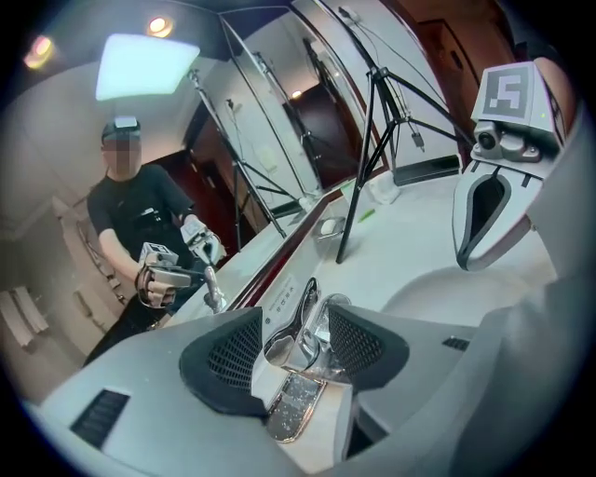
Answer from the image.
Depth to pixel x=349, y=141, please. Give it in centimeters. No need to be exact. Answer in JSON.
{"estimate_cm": 63}
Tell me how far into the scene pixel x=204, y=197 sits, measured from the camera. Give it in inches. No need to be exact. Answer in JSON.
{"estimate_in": 52}
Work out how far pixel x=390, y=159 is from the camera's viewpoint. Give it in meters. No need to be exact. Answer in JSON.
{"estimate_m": 0.52}
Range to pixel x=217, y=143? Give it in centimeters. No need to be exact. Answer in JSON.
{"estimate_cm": 116}
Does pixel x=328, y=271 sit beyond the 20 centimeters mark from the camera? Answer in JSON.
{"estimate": true}
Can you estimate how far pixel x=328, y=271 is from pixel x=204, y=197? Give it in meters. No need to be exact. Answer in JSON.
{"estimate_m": 1.54}
